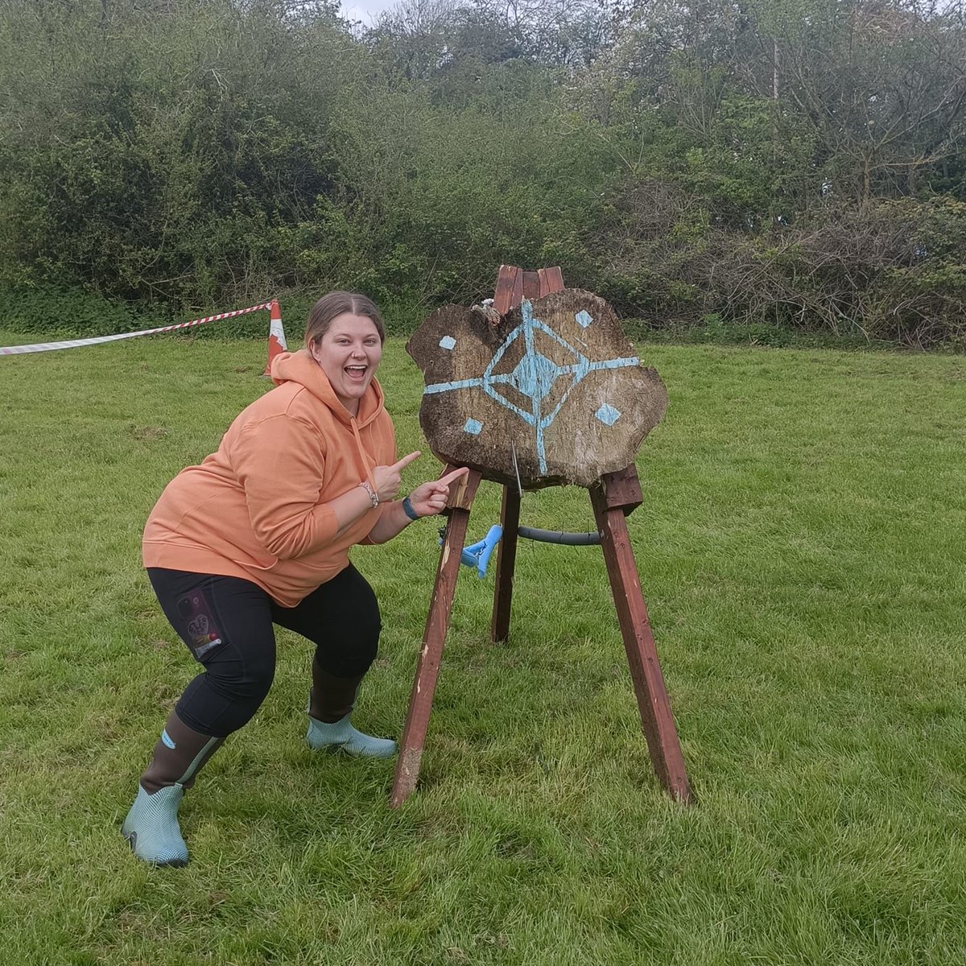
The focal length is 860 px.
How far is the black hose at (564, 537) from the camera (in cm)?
359.5
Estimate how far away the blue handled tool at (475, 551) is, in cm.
400.0
